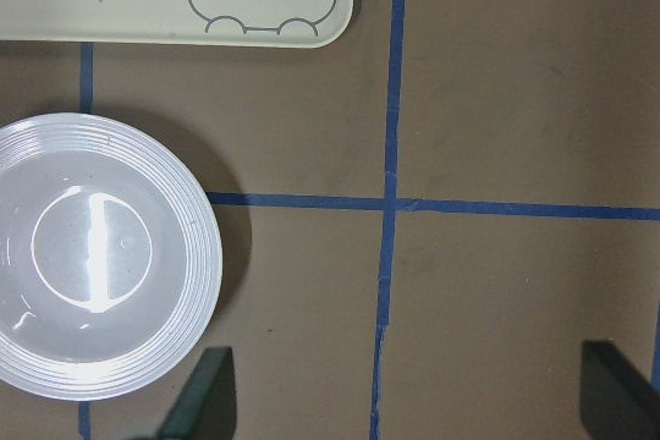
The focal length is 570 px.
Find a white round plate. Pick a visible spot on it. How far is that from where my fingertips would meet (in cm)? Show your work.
Where the fingertips would meet: pixel (403, 356), depth ≈ 16.0 cm
White round plate: pixel (84, 253), depth ≈ 45.8 cm
Ahead = object depth - fingertip depth = 45.8 - 16.0 = 29.8 cm
Right of the fingertips ≈ -23.5 cm
Down from the fingertips ≈ 2.5 cm
Straight-line distance = sqrt(ahead^2 + right^2 + down^2) = sqrt(29.8^2 + (-23.5)^2 + 2.5^2) = 38.0 cm
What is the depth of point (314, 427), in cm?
48.6
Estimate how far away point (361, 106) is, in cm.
45.8
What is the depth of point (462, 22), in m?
0.453
